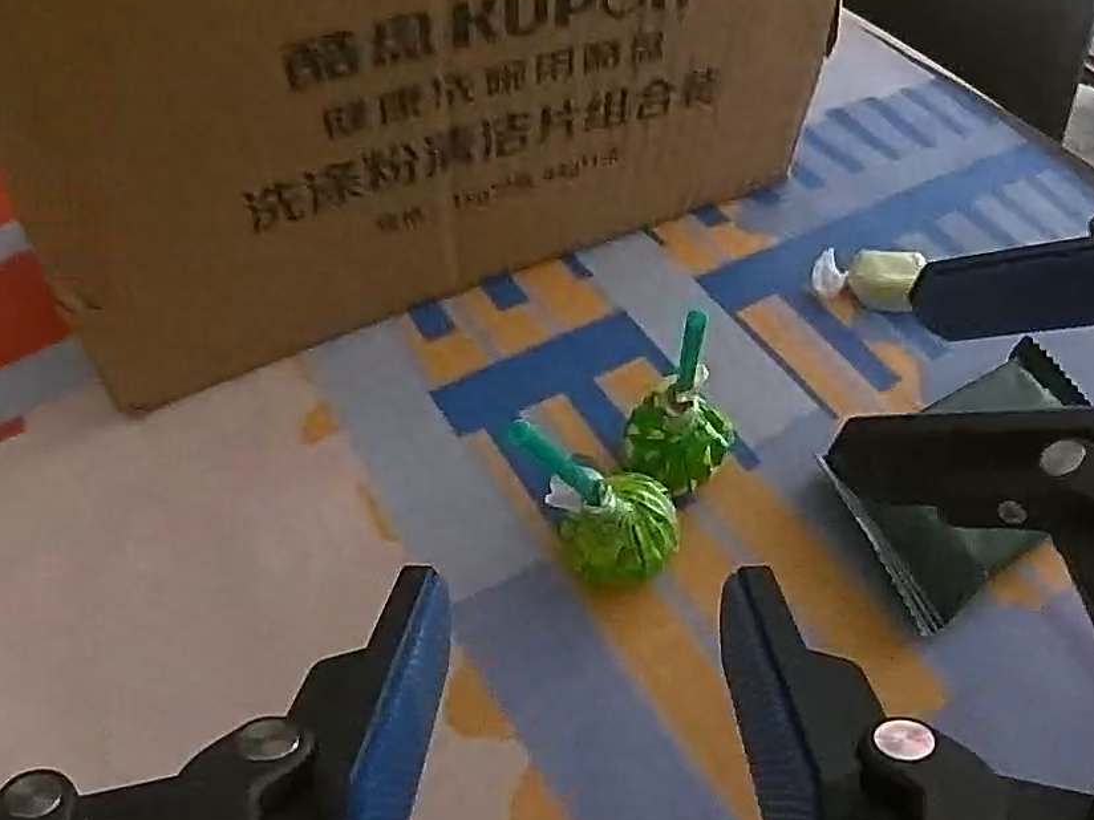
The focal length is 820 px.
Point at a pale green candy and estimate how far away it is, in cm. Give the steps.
Location: (619, 542)
Edges: (576, 574), (668, 493)
Apparent size = √((668 - 576)² + (574 - 493)²) = 123 px
Actual size ≈ 2.6 cm
Depth = focal length · actual size / apparent size = 820 · 2.6 / 123 = 17.3 cm
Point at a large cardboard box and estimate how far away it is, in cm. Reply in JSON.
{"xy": [331, 32], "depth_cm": 15.3}
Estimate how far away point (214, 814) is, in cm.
6.4
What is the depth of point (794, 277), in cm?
24.8
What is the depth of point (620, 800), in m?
0.148
